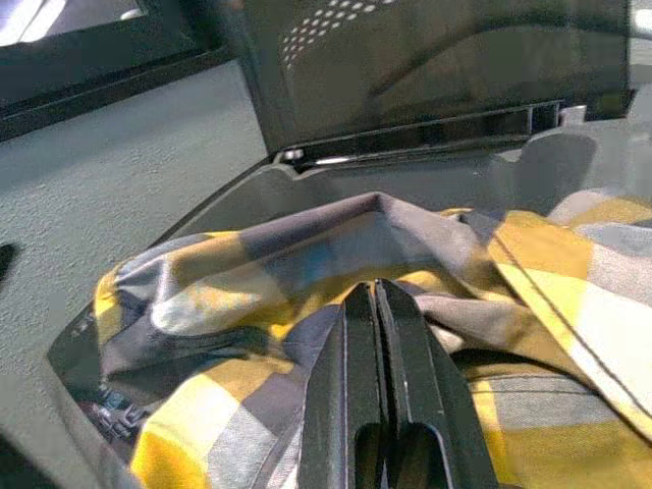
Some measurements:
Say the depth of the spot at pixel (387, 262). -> 132 mm
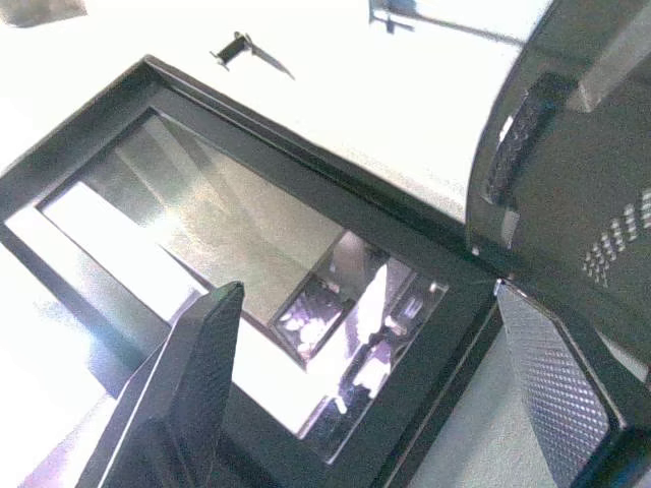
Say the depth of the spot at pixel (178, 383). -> 71 mm
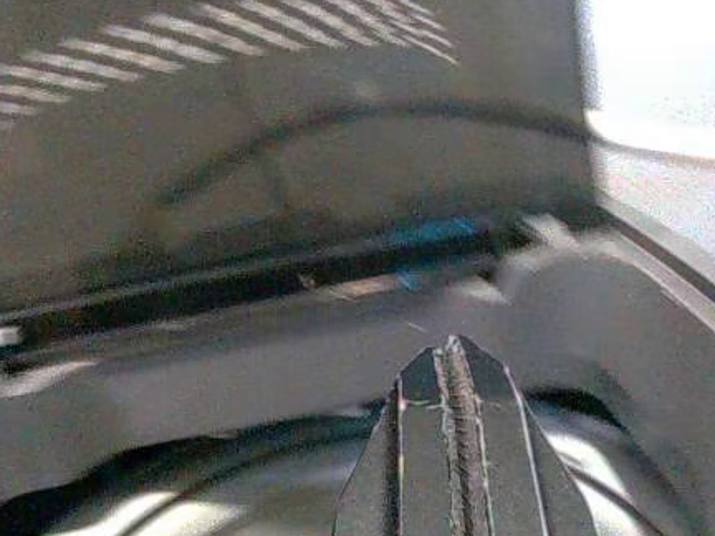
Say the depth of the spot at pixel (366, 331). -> 391 mm
